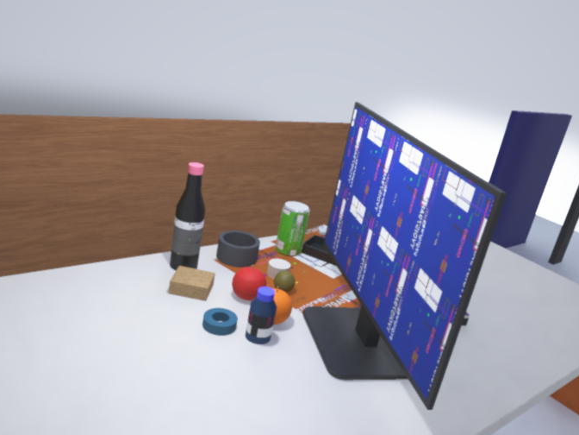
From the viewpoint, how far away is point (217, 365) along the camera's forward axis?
35.25 inches

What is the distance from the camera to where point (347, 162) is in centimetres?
113.4

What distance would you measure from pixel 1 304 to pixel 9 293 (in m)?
0.038

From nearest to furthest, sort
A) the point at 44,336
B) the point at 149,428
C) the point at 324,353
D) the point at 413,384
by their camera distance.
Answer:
1. the point at 149,428
2. the point at 413,384
3. the point at 44,336
4. the point at 324,353

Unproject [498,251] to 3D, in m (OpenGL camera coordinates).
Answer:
(0.633, -0.103, -1.628)

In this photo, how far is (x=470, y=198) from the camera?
2.309 ft

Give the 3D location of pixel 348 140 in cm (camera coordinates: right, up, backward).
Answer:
(12.4, 16.2, -113.9)

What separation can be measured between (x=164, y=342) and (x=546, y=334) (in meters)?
0.831

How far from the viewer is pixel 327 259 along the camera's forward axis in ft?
4.369

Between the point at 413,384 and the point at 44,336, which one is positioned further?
the point at 44,336

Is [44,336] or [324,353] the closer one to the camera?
[44,336]

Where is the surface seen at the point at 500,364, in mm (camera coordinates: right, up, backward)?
(411, -287, -1048)

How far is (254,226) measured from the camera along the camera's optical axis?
174.8cm

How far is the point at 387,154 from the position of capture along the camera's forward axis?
37.59 inches

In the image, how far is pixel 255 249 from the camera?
4.051 ft

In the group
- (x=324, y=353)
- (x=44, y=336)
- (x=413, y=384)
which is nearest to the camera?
(x=413, y=384)

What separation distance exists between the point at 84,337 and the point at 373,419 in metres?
0.486

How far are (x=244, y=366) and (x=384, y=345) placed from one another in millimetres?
279

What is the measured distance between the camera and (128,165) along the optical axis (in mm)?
1393

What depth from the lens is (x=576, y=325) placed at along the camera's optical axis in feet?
4.141

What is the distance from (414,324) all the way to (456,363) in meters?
0.270

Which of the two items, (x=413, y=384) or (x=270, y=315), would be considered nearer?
(x=413, y=384)

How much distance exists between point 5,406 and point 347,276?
0.619m
